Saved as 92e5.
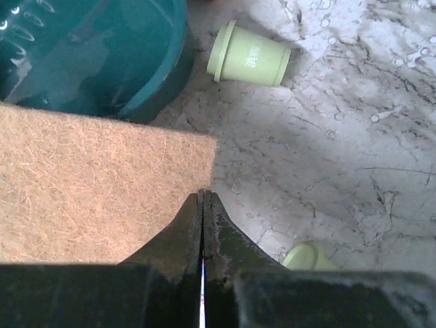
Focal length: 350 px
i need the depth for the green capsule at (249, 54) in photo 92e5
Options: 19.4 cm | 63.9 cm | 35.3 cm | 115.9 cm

19.4 cm

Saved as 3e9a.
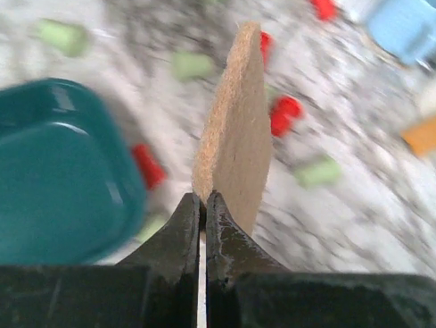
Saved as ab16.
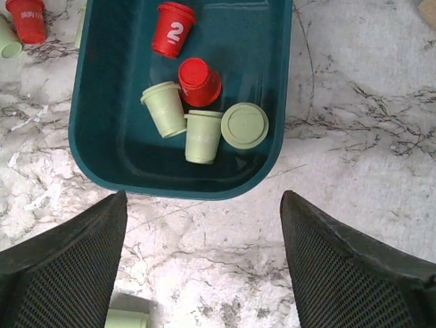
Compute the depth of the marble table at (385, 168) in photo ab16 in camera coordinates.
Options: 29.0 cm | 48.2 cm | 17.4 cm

29.0 cm

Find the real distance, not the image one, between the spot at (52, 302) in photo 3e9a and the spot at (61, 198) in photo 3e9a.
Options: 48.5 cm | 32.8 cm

32.8 cm

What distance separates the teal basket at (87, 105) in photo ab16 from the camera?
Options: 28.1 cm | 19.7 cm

28.1 cm

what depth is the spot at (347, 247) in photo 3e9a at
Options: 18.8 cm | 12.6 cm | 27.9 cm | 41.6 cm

41.6 cm

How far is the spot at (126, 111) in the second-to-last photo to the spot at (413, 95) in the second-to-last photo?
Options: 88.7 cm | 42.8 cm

42.8 cm

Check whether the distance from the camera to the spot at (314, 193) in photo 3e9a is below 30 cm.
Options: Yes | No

No

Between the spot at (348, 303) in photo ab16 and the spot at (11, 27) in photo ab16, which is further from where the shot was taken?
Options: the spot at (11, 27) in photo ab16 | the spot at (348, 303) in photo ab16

the spot at (11, 27) in photo ab16

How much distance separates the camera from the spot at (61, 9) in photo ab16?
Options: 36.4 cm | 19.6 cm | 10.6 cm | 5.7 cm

36.4 cm

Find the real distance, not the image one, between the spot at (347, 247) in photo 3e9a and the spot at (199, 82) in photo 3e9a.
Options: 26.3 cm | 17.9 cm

26.3 cm

